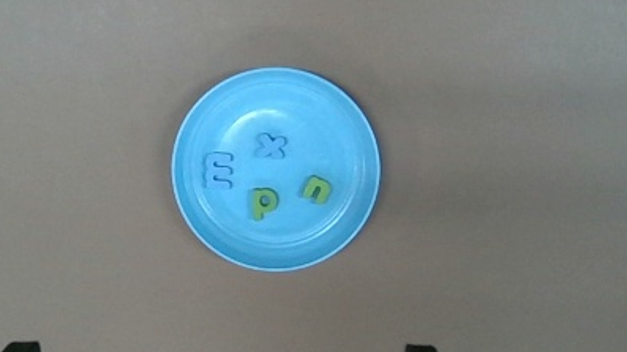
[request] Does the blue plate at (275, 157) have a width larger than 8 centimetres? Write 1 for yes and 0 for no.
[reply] 1
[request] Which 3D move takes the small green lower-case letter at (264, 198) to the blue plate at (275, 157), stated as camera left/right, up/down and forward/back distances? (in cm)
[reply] 1.1 to the right / 4.1 up / 0.5 back
